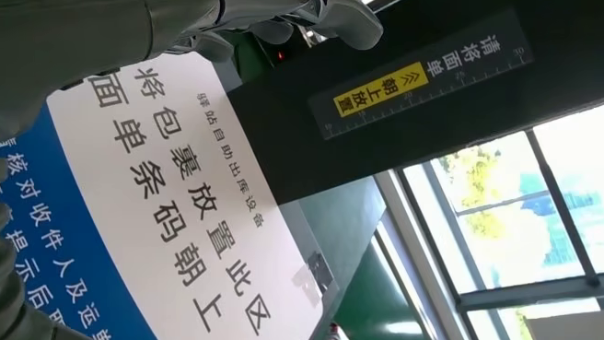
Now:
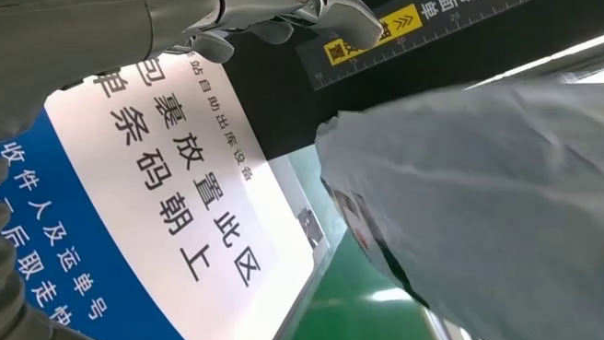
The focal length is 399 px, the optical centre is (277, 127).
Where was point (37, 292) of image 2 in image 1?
out of view
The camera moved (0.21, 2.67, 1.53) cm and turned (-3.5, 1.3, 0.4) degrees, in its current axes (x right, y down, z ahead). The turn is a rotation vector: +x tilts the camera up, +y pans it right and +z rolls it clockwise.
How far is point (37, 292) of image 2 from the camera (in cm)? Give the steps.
In image 1: out of view, so can't triangulate
Depth ≈ 23.7 cm
